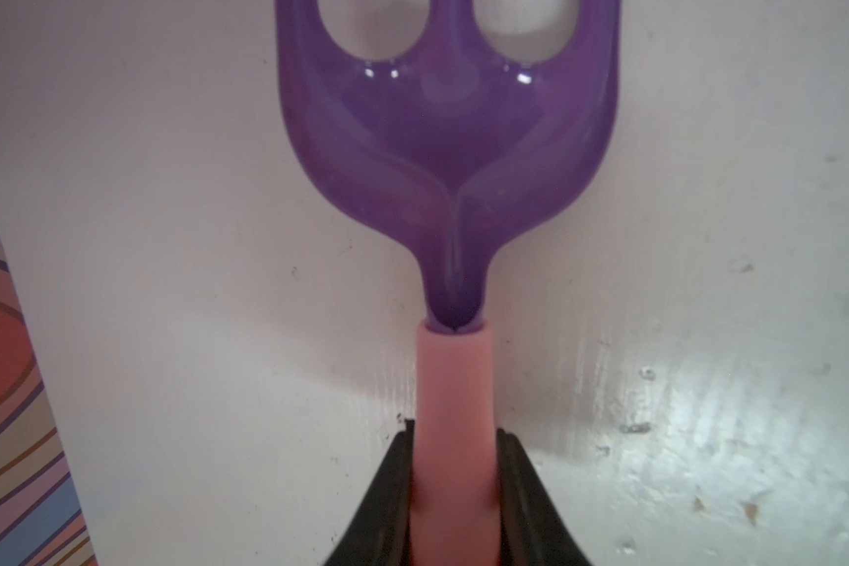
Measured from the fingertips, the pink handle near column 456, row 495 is 2 centimetres away.
